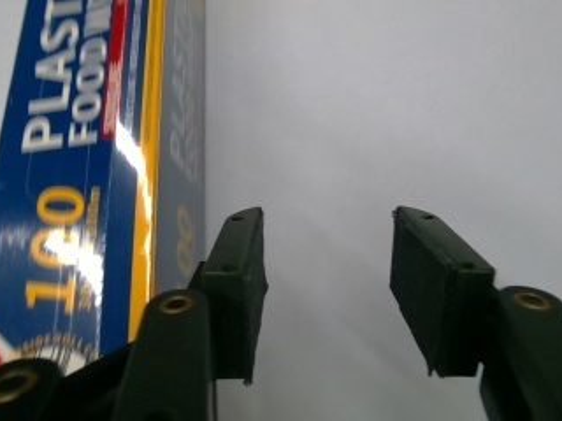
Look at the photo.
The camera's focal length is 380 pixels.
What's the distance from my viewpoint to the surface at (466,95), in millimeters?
196

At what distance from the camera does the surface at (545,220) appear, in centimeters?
17.4

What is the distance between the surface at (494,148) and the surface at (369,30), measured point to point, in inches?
3.7

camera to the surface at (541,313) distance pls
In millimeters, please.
62

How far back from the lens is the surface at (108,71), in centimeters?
14.0

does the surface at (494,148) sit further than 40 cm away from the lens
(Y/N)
N.

